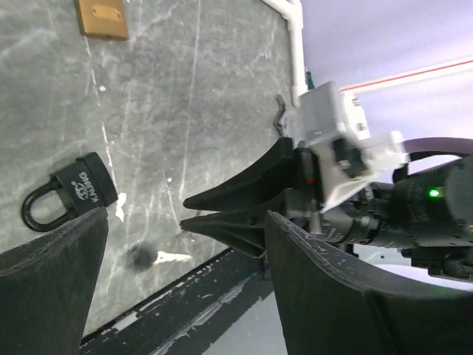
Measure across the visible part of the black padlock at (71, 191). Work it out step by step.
True size ≈ 8.6 cm
Endpoints: (21, 213), (109, 175)
Size in the image = √((109 − 21)² + (213 − 175)²) = 96 px
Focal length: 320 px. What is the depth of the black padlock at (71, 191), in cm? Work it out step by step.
Distance = focal length × true size ÷ size in the image = 320 × 8.6 ÷ 96 = 28.7 cm
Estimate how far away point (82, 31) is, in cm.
33.4
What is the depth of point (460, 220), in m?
0.187
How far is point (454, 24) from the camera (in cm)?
63.0
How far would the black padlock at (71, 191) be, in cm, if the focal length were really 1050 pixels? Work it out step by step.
Distance = focal length × true size ÷ size in the image = 1050 × 8.6 ÷ 96 = 94.1 cm
